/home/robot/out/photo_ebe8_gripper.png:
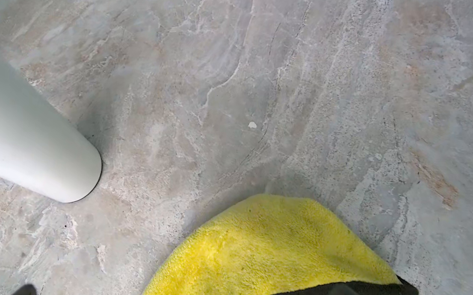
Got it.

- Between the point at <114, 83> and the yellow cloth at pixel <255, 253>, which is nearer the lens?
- the yellow cloth at pixel <255, 253>
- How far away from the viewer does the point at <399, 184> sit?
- 12.3 inches
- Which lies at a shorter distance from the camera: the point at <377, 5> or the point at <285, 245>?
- the point at <285, 245>
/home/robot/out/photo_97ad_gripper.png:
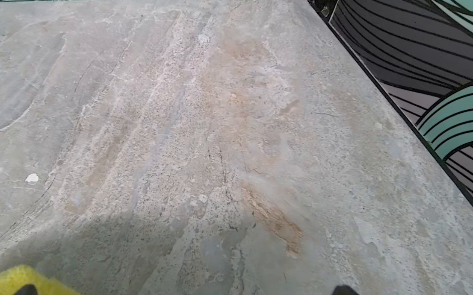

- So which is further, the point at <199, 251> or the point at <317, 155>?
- the point at <317, 155>
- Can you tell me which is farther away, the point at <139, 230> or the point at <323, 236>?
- the point at <323, 236>
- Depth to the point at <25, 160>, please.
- 7.3 inches
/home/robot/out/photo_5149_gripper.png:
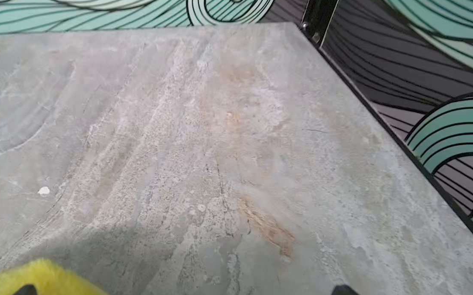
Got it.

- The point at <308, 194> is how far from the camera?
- 9.8 inches
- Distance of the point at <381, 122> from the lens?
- 13.5 inches
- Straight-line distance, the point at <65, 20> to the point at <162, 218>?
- 14.2 inches
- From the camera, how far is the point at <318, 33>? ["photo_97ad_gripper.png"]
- 15.0 inches
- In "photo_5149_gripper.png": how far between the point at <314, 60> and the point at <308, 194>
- 8.5 inches
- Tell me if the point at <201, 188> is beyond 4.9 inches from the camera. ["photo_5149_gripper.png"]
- yes
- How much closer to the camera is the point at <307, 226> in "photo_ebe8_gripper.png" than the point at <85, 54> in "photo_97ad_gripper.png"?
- 1.7 inches
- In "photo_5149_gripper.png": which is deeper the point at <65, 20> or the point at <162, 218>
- the point at <65, 20>
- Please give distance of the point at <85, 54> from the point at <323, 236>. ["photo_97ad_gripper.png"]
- 10.2 inches
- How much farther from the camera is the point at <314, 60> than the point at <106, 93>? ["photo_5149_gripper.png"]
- 4.8 inches
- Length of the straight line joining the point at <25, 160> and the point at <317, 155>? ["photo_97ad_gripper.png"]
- 8.9 inches
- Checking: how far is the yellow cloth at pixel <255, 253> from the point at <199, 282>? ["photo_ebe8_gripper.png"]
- 2.0 inches
